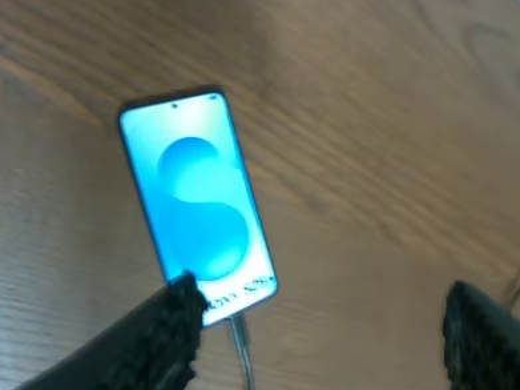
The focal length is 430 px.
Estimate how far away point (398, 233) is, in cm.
40.9
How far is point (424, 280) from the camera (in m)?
0.423
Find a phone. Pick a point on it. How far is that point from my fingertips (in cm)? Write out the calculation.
Where the fingertips would meet: pixel (318, 306), depth ≈ 9.5 cm
Phone: pixel (178, 132), depth ≈ 29.5 cm
Forward = object depth - fingertip depth = 29.5 - 9.5 = 20.0 cm
Right of the fingertips ≈ -9.7 cm
Down from the fingertips ≈ -4.8 cm
Distance = √(forward² + right² + down²) = √(20.0² + (-9.7)² + (-4.8)²) = 22.7 cm
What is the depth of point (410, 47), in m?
0.435
